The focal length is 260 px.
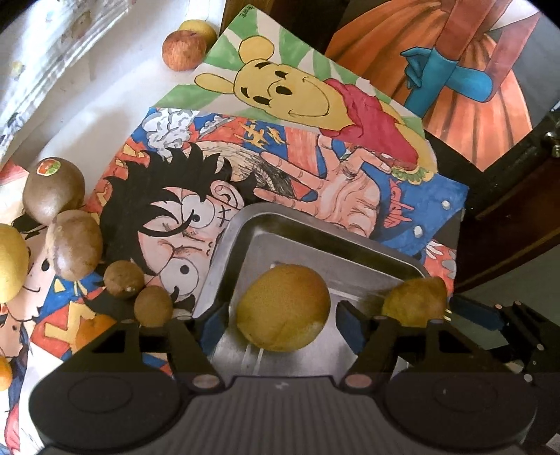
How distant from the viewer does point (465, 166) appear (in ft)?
2.041

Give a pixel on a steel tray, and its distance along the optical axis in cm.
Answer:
(242, 224), 19.7 cm

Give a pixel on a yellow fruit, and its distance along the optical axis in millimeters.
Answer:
[199,29], 262 millimeters

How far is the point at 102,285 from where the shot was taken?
0.155 metres

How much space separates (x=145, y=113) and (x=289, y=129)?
0.535 ft

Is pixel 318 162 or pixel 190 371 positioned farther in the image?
pixel 318 162

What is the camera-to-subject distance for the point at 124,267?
148mm

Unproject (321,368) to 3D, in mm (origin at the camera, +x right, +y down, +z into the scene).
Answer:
(29, 92, 177)

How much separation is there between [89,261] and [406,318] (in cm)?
23.0

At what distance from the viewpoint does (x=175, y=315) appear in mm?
166

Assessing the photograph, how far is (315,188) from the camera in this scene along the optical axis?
23.7 centimetres

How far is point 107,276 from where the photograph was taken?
0.468 feet

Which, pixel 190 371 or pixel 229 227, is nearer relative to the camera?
pixel 190 371

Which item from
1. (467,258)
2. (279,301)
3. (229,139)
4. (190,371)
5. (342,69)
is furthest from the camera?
(467,258)

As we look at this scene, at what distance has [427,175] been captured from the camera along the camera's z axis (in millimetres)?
241

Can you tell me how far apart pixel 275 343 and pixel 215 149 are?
0.183 m

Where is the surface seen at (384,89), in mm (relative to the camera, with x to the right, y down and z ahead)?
(253, -383, 524)

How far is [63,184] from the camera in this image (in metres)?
0.137

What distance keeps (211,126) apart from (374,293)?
0.221m

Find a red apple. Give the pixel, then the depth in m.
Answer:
(184,49), 0.244 m
